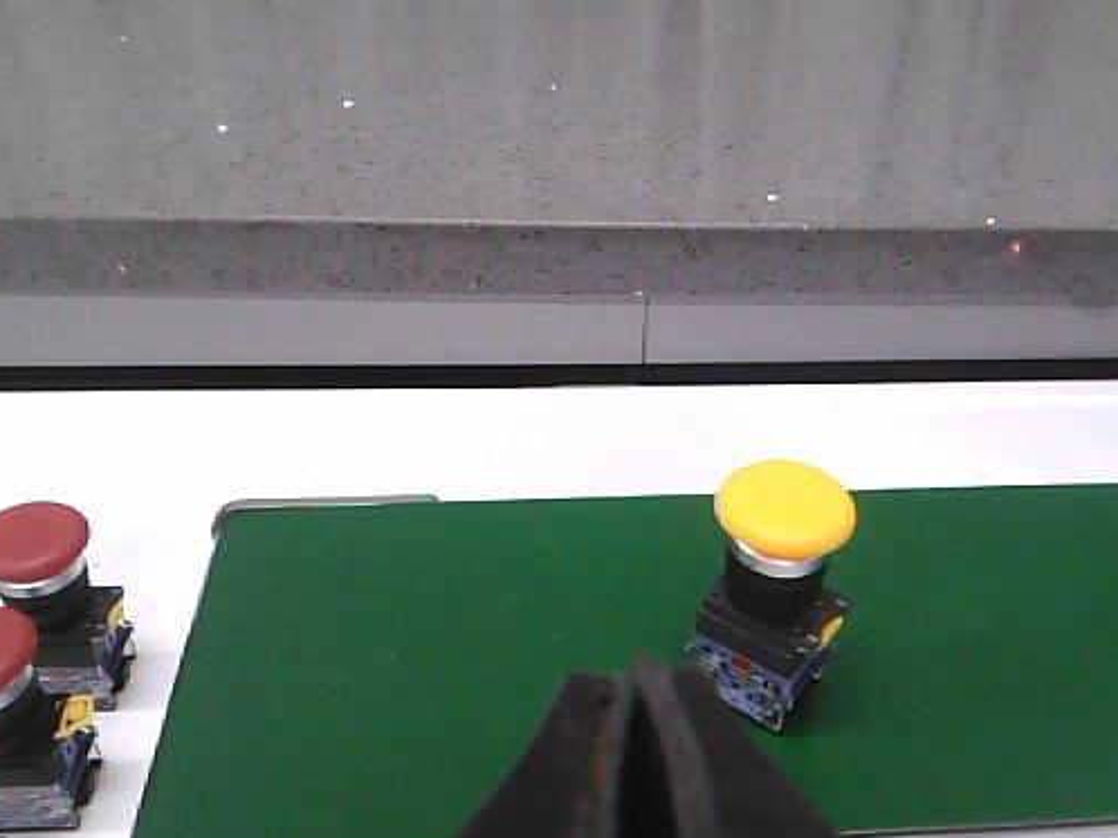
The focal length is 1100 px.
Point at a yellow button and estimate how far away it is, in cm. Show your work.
Position in the image: (782, 506)
Opposite edges: (725, 479), (847, 540)
Size in the image = √((847 − 725)² + (540 − 479)²) = 136 px
Real size ≈ 3.8 cm
Depth = focal length × real size / size in the image = 1100 × 3.8 / 136 = 30.7 cm
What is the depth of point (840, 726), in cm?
33.3
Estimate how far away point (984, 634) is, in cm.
36.7
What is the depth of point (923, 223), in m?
0.55
